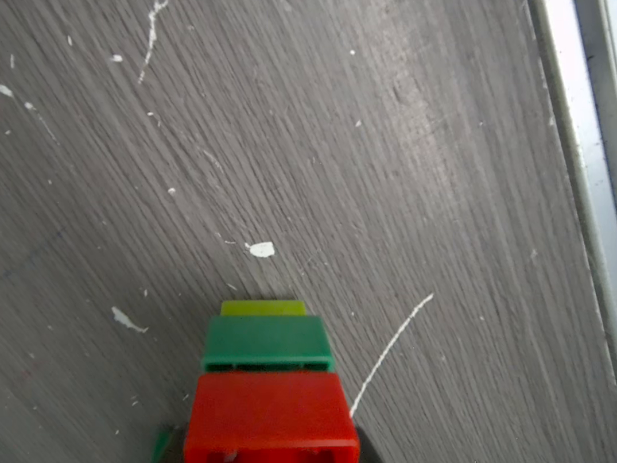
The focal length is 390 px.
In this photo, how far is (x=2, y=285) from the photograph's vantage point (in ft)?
0.435

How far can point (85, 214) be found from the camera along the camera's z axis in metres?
0.131

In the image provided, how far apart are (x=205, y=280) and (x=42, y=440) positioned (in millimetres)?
102

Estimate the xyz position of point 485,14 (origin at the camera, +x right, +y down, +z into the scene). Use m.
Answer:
(0.058, -0.068, 0.137)

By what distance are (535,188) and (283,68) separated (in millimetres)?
105

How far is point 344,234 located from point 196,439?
95mm

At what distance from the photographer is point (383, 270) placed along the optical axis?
15.8 cm

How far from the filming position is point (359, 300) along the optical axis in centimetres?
16.0

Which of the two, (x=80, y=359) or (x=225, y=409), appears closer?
(x=225, y=409)

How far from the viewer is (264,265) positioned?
0.148 metres

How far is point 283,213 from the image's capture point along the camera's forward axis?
0.144 meters

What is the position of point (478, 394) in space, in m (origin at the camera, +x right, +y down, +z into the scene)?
(0.076, 0.069, 0.185)

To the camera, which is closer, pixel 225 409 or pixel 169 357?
pixel 225 409

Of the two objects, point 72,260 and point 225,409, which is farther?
point 72,260

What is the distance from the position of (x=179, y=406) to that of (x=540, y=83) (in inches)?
7.18

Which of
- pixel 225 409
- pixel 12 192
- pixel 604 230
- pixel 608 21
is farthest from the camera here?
pixel 604 230

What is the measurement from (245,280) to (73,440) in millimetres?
104

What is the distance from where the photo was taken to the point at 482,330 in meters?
0.175

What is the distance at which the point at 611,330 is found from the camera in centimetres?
18.6

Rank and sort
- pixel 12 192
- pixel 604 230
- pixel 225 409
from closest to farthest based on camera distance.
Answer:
pixel 225 409 < pixel 12 192 < pixel 604 230

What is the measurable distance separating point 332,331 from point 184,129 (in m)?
0.095

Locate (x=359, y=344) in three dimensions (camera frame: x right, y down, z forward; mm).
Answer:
(20, 45, 166)

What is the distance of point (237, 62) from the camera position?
0.126 m
